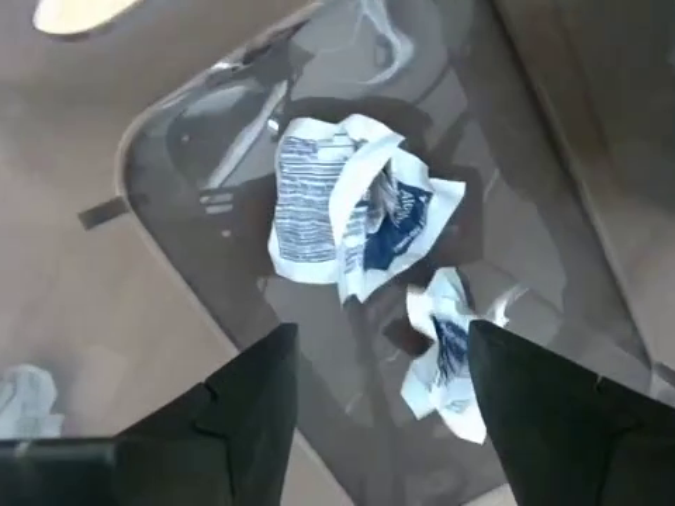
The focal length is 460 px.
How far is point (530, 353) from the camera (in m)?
0.084
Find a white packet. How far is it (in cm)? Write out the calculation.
Pixel: (364, 210)
Edges: (300, 282), (394, 132)
Apparent size = √((394 − 300)² + (282 − 132)²) = 177 px
Physical size ≈ 4.8 cm
Depth = focal length × physical size / apparent size = 460 × 4.8 / 177 = 12.5 cm
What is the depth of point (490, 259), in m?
0.146
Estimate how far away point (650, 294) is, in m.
0.153
